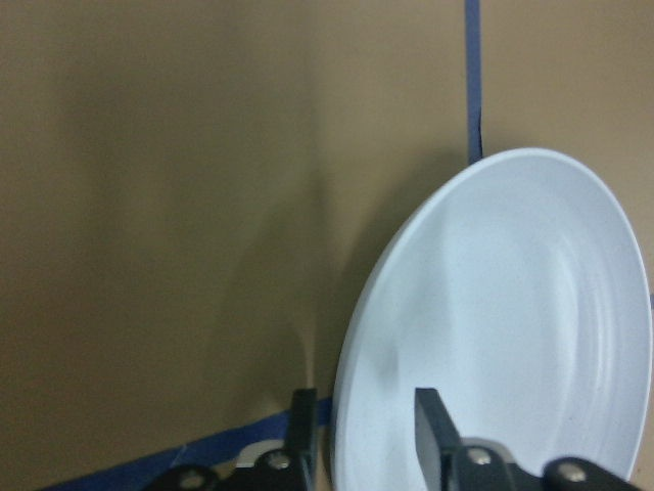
- Q: distance between the spot at pixel column 134, row 142 and the spot at pixel column 165, row 357 (centimeters)? Digits only.
= 6.4
- Q: distance between the spot at pixel column 637, row 229 and the spot at pixel column 358, row 241 (centimeters)? Digits only.
= 21.6
- Q: distance between the spot at pixel column 147, row 431 and the spot at pixel column 551, row 35 (centimeters)? Digits only.
= 25.0
- For this image, determine the depth of the spot at pixel column 147, row 431. I need it in centimeters. Digits only.
= 14.1
